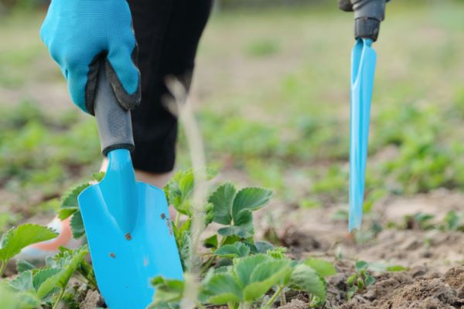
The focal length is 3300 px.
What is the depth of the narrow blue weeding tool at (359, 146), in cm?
299.3
